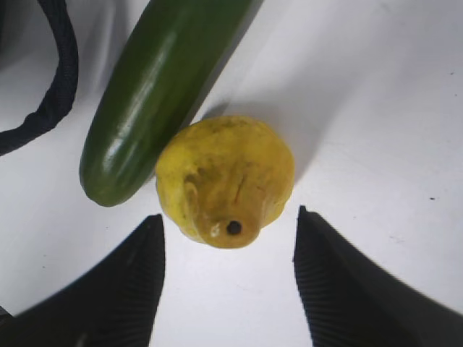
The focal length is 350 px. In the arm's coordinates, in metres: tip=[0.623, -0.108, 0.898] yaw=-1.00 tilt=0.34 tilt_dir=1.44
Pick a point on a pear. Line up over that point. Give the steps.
Pear: at (226, 181)
Spot straight below the gripper: (240, 217)
Gap right in the picture ≈ -0.008 m
Gap up in the picture ≈ 0.011 m
Picture right, in the arm's axes = (cos(yaw), sin(yaw)) = (cos(-1.00), sin(-1.00)) = (0.540, -0.841)
Picture up, in the arm's axes = (-sin(yaw), cos(yaw)) = (0.841, 0.540)
Move = gap right × picture right + gap up × picture up = -0.008 × (0.540, -0.841) + 0.011 × (0.841, 0.540) = (0.005, 0.013) m
Target = tip + move = (0.623, -0.108) + (0.005, 0.013) = (0.628, -0.095) m
Distance to move = √(0.005² + 0.013²) = 0.014 m
Lined up before the move (within 0.02 m)? 0.014 < 0.02, so yes
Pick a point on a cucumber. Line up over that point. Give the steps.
Cucumber: at (156, 94)
Spot straight below the gripper: (240, 217)
Gap right in the picture ≈ -0.055 m
Gap up in the picture ≈ 0.046 m
Picture right, in the arm's axes = (cos(yaw), sin(yaw)) = (cos(-1.00), sin(-1.00)) = (0.540, -0.841)
Picture up, in the arm's axes = (-sin(yaw), cos(yaw)) = (0.841, 0.540)
Move = gap right × picture right + gap up × picture up = -0.055 × (0.540, -0.841) + 0.046 × (0.841, 0.540) = (0.009, 0.071) m
Target = tip + move = (0.623, -0.108) + (0.009, 0.071) = (0.632, -0.037) m
Distance to move = √(0.009² + 0.071²) = 0.072 m
Lined up before the move (within 0.02 m)? 0.072 ≥ 0.02, so no
